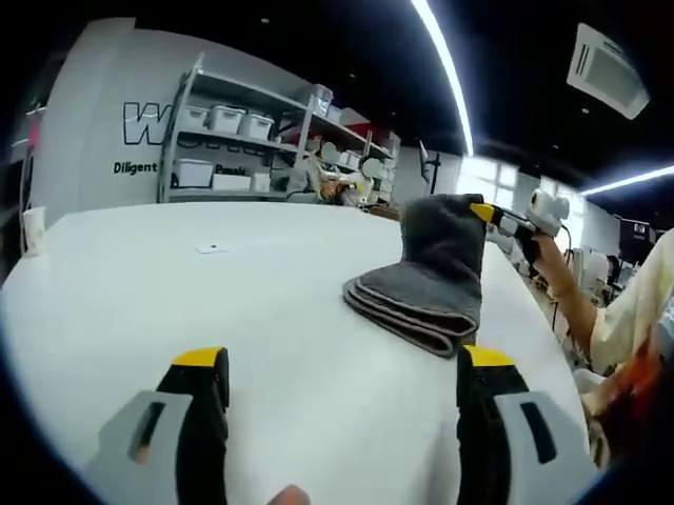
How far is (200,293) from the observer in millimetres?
211

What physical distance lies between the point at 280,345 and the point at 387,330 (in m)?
0.112

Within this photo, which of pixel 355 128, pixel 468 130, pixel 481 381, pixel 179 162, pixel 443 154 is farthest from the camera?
pixel 443 154

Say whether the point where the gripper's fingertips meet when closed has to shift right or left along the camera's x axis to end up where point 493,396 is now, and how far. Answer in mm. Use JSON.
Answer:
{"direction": "right", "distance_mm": 65}

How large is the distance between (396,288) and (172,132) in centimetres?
249.5

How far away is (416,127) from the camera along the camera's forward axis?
4.375 metres

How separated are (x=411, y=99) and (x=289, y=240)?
3976mm

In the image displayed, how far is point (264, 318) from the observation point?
20.3cm

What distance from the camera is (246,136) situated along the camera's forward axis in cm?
183.7

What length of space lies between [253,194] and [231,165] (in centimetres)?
60.2

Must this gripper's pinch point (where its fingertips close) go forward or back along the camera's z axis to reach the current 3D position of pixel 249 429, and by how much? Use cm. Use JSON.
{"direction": "back", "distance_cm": 3.5}

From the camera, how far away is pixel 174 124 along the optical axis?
146.9cm

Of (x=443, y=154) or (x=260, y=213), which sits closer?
(x=260, y=213)

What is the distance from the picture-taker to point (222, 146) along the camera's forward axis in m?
2.173

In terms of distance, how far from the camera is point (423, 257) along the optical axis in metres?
0.336

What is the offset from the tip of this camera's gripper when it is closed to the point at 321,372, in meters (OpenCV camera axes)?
(-0.012, 0.041, 0.027)

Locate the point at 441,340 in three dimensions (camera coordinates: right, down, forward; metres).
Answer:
(0.101, 0.088, 0.195)

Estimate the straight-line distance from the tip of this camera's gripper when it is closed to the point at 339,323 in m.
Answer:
0.100

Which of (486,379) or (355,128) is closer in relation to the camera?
(486,379)

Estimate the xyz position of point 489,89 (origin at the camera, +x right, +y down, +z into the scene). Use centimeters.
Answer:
(216.7, -239.3, 203.9)

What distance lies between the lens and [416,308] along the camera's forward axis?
0.224 meters

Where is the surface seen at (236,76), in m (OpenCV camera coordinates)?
(-1.308, -2.199, 1.874)

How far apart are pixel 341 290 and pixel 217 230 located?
13.59 inches

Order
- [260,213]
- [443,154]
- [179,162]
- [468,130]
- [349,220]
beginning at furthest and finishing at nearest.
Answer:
1. [443,154]
2. [468,130]
3. [179,162]
4. [349,220]
5. [260,213]

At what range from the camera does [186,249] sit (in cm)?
31.4

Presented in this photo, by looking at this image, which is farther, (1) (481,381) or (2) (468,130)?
(2) (468,130)

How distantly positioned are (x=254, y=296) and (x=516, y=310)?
1.452 feet
